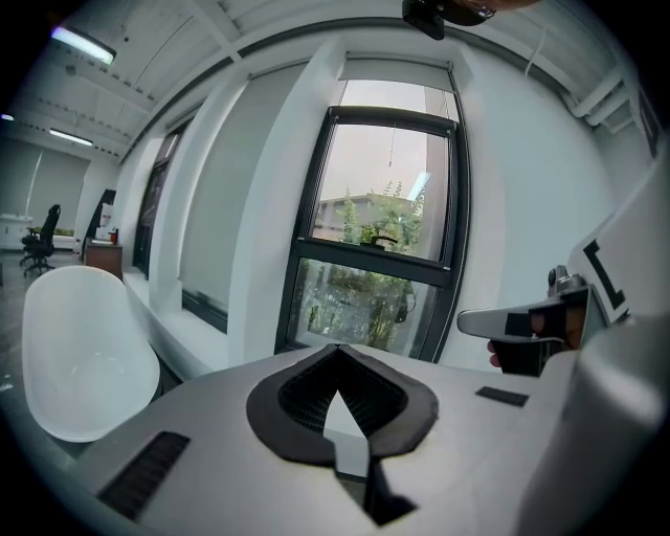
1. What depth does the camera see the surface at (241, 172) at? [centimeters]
74.1 centimeters
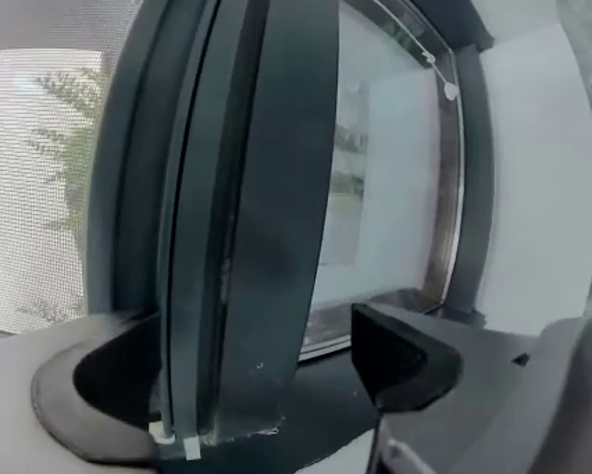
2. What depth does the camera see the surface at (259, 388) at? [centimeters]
10.9 centimeters
